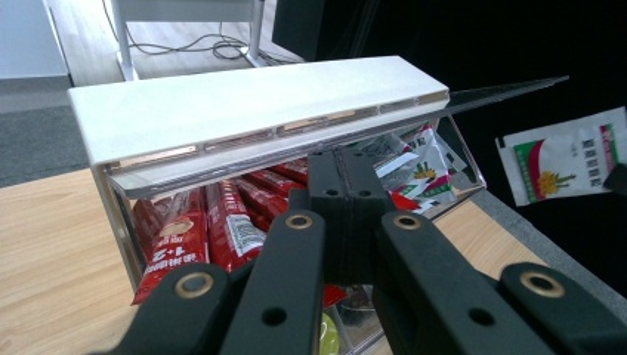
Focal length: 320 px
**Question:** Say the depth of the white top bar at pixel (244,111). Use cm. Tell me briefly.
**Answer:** About 18.5cm from the camera.

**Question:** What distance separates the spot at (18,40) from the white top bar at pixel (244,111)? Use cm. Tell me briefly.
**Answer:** It comes to 169.2cm.

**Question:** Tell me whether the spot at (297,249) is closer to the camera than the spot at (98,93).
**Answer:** Yes.

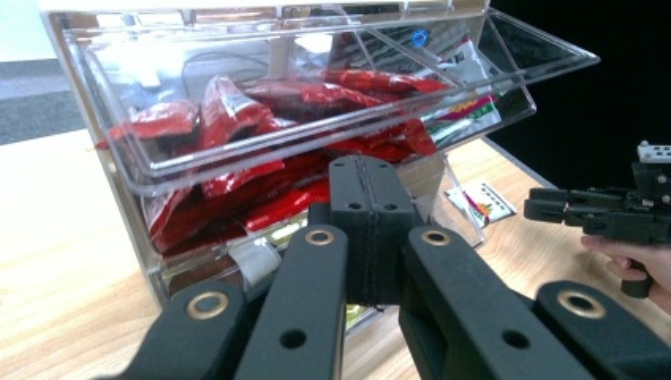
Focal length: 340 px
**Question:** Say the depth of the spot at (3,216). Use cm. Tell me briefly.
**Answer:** About 32.5cm from the camera.

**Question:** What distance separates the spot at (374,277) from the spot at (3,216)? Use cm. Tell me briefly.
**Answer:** It comes to 40.2cm.

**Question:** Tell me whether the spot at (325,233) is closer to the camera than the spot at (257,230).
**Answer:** Yes.

